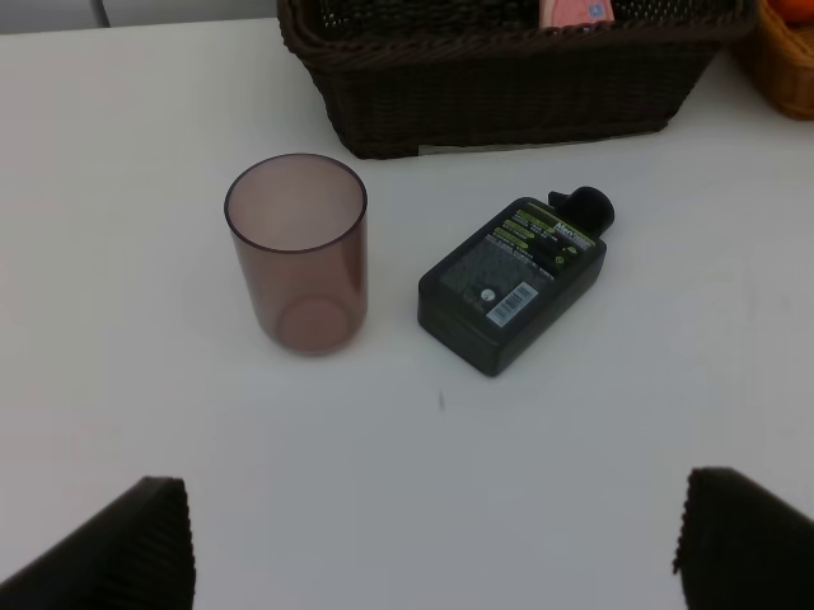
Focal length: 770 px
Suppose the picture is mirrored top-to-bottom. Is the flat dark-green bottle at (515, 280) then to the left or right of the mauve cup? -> right
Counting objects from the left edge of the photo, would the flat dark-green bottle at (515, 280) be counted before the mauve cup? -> no
